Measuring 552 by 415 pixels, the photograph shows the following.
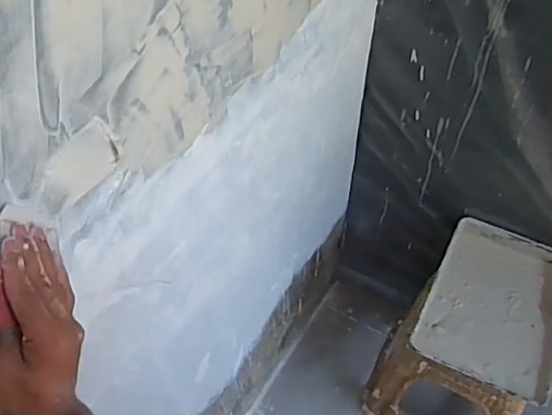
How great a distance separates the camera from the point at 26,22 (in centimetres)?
37.4

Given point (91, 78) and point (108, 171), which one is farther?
point (108, 171)

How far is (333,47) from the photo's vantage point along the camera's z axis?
2.784 ft

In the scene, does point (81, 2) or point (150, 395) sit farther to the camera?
point (150, 395)

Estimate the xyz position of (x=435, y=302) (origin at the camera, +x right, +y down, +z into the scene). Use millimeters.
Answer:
(337, 200, 1113)

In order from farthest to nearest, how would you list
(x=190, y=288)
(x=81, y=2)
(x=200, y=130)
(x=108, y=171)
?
(x=190, y=288), (x=200, y=130), (x=108, y=171), (x=81, y=2)

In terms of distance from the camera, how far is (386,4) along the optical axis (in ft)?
3.047

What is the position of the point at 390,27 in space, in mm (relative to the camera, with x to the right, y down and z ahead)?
(207, -324, 961)

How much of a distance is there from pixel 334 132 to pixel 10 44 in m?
0.745

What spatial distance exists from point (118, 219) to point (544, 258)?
96.0cm

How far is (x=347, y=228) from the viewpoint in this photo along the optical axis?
144.6cm

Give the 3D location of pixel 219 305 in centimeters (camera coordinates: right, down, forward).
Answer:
(-10.0, 17.1, 91.8)

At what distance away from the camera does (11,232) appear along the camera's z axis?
419 mm

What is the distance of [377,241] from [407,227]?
118mm

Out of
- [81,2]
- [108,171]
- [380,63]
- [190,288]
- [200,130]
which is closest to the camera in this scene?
[81,2]

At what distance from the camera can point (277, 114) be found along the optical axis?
78.5 centimetres

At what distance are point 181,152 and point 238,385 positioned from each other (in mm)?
790

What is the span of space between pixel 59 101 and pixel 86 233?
15.0 cm

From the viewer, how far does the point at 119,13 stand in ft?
1.455

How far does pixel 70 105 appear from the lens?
0.439 metres

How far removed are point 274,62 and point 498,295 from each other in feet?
2.406

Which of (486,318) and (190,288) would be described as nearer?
(190,288)

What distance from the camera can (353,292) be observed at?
5.322 feet
